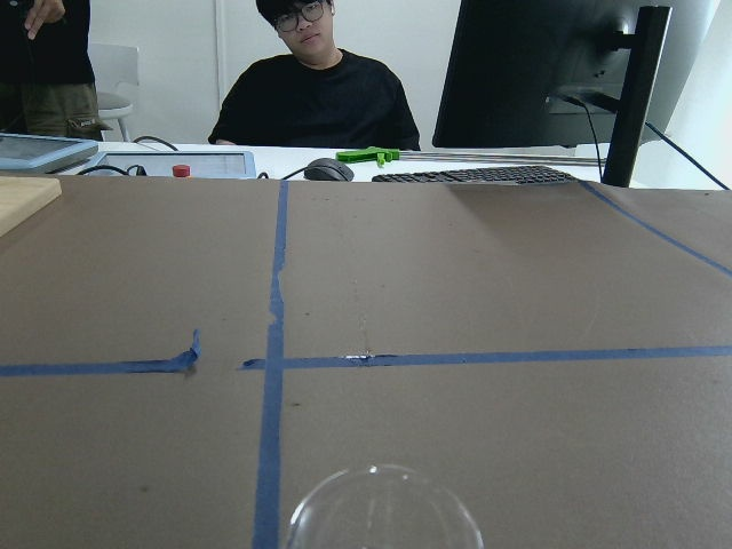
The real-world distance between the seated person @ (312, 86) and the surface at (339, 496) is approximately 141.9 cm.
The distance from the camera to the seated person @ (312, 86) is 149.2 cm.
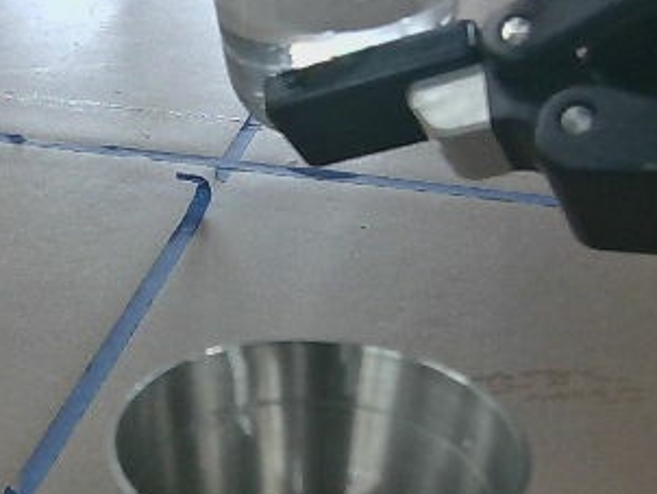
The real-world distance between the surface at (636, 344) and the surface at (186, 40) is approximately 42.4 cm.
The distance from the camera to the surface at (331, 190) is 55.8 cm.
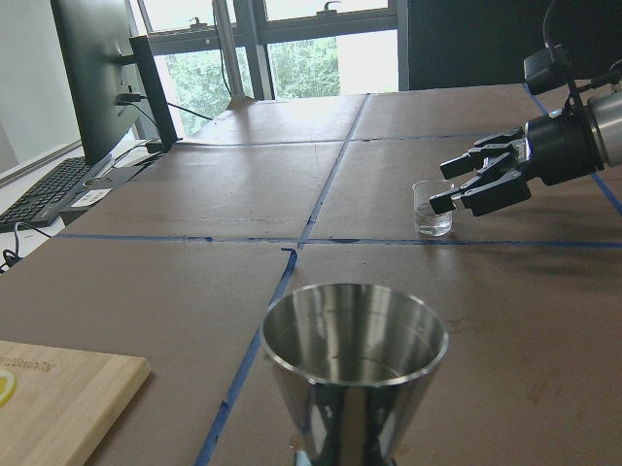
The real-world distance between the surface at (598, 168) and the cup @ (429, 220) is approximately 18.9 cm.
The distance from the camera to the surface at (495, 318) is 42.8 cm.
